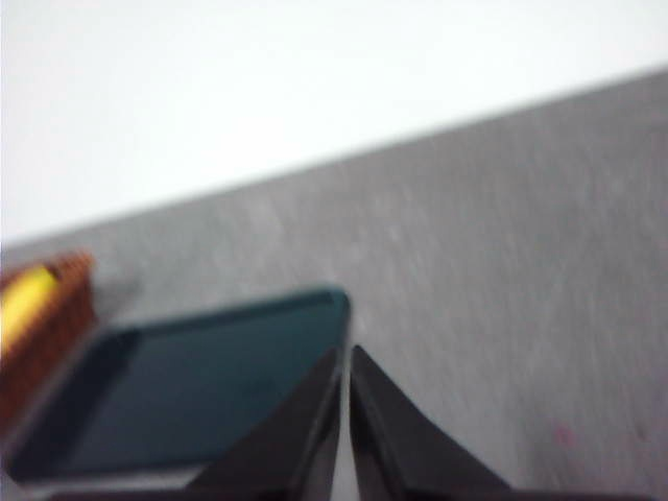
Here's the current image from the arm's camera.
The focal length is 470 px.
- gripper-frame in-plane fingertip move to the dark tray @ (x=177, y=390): left by 131 mm, then down by 169 mm
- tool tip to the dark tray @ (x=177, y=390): 297 mm
